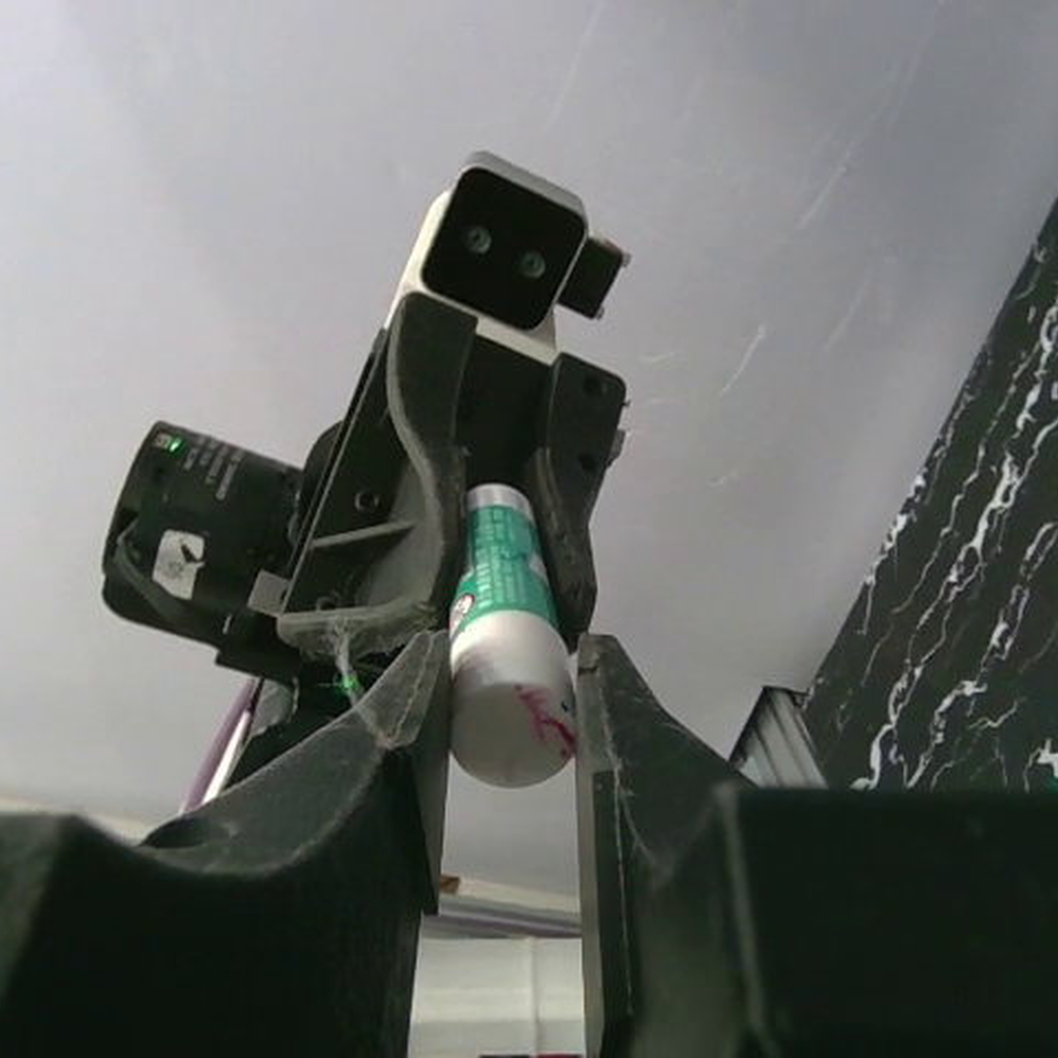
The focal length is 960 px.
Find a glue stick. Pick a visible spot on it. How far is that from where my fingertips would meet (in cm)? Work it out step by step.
Where the fingertips would meet: at (515, 652), depth ~ 14.9 cm
Glue stick: at (514, 704), depth ~ 13.8 cm
Forward = object depth - fingertip depth = 13.8 - 14.9 = -1.1 cm
Right of the fingertips ~ 0.0 cm
Down from the fingertips ~ 0.6 cm
Distance = sqrt(forward**2 + right**2 + down**2) = sqrt((-1.1)**2 + 0.0**2 + 0.6**2) = 1.3 cm
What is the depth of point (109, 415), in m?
0.685
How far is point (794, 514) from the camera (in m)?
0.762
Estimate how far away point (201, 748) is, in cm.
81.3
